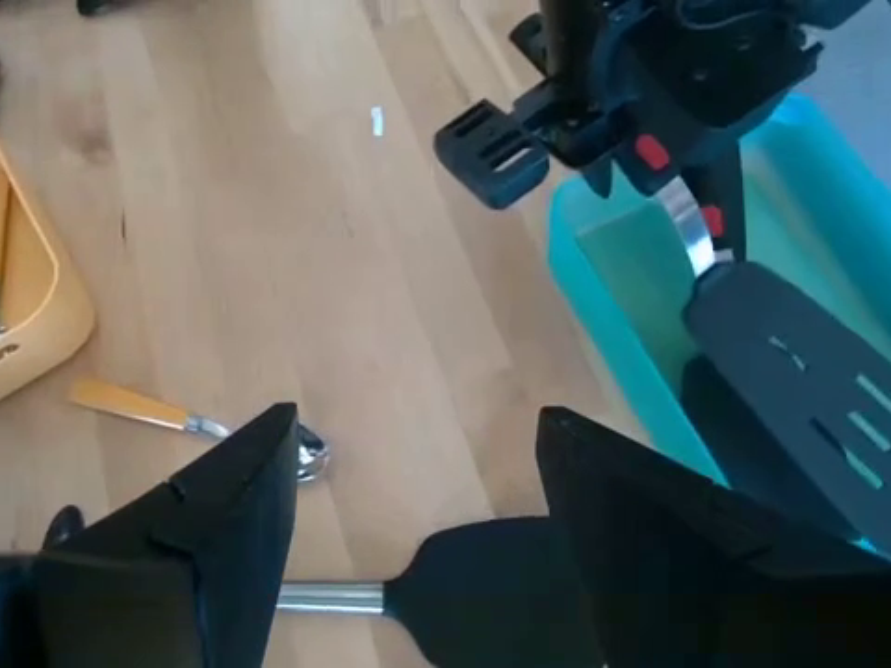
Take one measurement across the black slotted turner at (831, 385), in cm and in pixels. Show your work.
Physical size ~ 7.0 cm
Opposite edges: (777, 440), (870, 347)
Size in pixels = sqrt((870 - 777)**2 + (440 - 347)**2) = 132 px
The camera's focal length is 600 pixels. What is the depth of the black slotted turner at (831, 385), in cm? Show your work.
Depth = focal length * physical size / size in pixels = 600 * 7.0 / 132 = 31.8 cm
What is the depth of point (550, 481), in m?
0.101
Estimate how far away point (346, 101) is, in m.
0.492
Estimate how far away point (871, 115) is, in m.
0.450
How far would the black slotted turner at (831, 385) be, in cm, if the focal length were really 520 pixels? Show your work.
Depth = focal length * physical size / size in pixels = 520 * 7.0 / 132 = 27.6 cm
